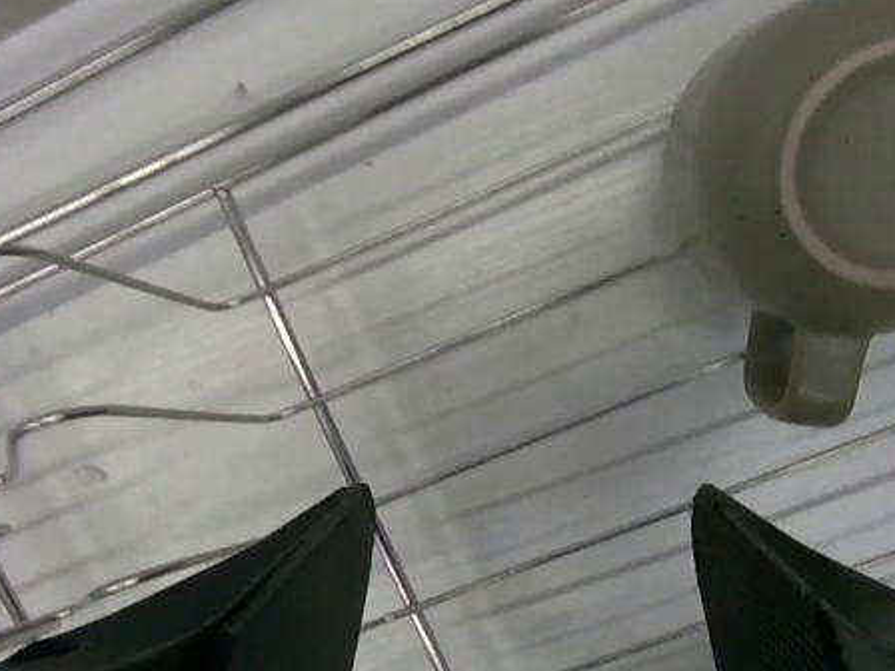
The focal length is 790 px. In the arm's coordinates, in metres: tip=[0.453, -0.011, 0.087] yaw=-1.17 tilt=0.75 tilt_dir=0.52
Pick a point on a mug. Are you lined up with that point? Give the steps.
Mug: at (864, 144)
Where the gripper would land, going straight down: (560, 426)
Gap right in the picture: about 0.058 m
Gap up in the picture: about 0.061 m
Picture right, in the arm's axes = (cos(yaw), sin(yaw)) = (cos(-1.17), sin(-1.17)) = (0.390, -0.921)
Picture up, in the arm's axes = (-sin(yaw), cos(yaw)) = (0.921, 0.390)
Move = gap right * picture right + gap up * picture up = 0.058 * (0.390, -0.921) + 0.061 * (0.921, 0.390) = (0.079, -0.030) m
New position = tip + move = (0.453, -0.011) + (0.079, -0.030) = (0.532, -0.041) m
Distance to move = sqrt(0.079^2 + (-0.030)^2) = 0.085 m
Lined up (within 0.02 m)? 0.085 >= 0.02, so no
